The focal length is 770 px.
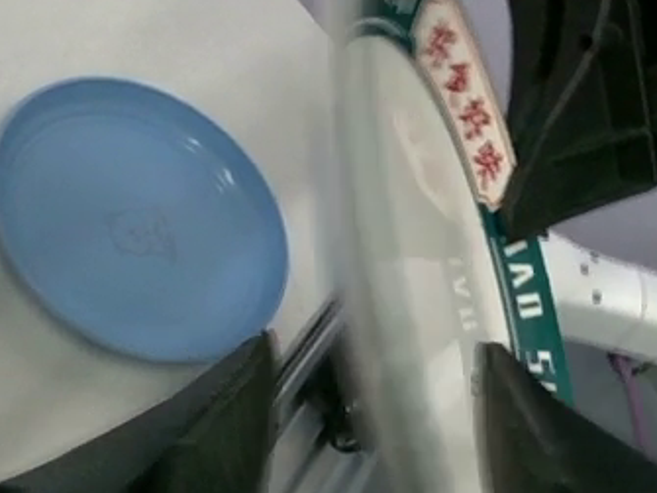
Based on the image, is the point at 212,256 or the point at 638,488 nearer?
the point at 638,488

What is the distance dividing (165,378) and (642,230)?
53.5cm

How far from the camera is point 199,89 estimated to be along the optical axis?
0.612 meters

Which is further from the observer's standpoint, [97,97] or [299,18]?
[299,18]

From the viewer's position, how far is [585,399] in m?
0.757

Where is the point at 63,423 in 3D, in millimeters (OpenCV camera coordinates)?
(-141, 95, 425)

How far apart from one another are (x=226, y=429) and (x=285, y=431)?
41.0cm

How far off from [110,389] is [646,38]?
1.105 ft

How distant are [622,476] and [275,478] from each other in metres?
0.432

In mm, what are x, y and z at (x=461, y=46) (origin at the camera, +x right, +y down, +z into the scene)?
(42, -63, 239)

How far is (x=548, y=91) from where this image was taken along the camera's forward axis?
28.6cm

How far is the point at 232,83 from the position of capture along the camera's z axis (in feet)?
2.102

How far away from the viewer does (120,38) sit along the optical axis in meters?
0.583

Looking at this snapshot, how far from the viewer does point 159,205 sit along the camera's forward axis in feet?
1.732

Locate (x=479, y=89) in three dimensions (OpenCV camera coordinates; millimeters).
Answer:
(50, -52, 252)

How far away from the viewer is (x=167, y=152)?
1.799 ft

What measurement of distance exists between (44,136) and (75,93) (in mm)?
38

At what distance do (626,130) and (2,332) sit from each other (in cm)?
33.3

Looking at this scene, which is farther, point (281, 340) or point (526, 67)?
point (281, 340)

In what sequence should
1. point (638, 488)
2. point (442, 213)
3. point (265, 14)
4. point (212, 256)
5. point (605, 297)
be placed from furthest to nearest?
1. point (265, 14)
2. point (212, 256)
3. point (605, 297)
4. point (442, 213)
5. point (638, 488)

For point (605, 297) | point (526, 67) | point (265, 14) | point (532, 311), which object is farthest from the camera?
point (265, 14)

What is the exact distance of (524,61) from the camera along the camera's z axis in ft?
0.991

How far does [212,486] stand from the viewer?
0.106 metres
